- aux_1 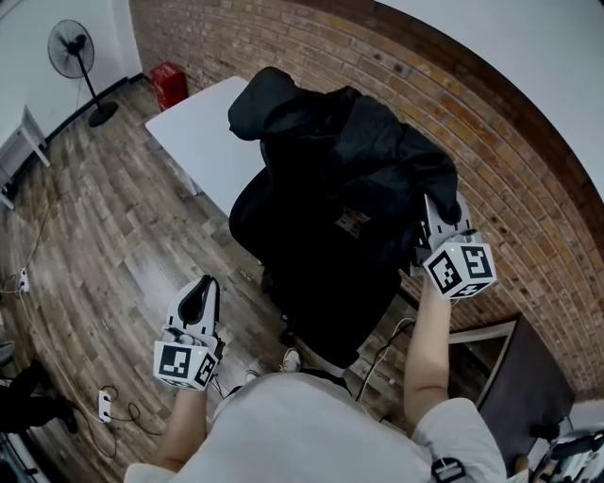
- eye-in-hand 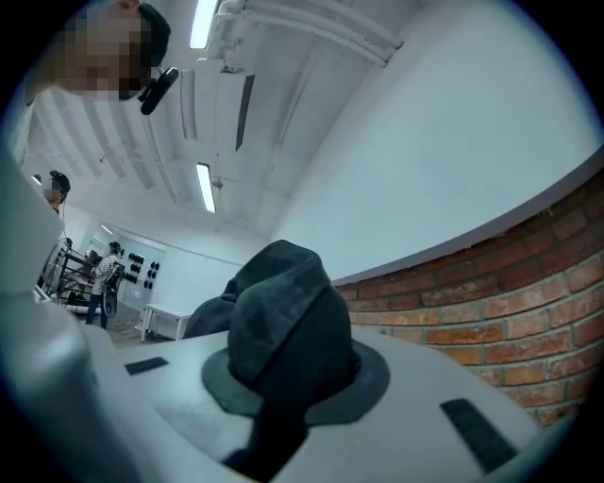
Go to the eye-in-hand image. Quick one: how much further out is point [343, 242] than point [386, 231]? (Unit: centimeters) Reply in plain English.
Point [343, 242] sits 22.0 centimeters further back.

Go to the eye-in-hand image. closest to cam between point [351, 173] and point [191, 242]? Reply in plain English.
Point [351, 173] is closest.

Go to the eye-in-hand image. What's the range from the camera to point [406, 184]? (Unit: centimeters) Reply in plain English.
Estimated at 38.9 centimeters.

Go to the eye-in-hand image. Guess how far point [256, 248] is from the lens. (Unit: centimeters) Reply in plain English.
Estimated at 353.9 centimeters.

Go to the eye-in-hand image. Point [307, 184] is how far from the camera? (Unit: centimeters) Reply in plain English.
Looks like 163.3 centimeters.

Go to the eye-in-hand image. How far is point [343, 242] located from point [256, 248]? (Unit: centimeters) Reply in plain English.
Close to 319.0 centimeters.

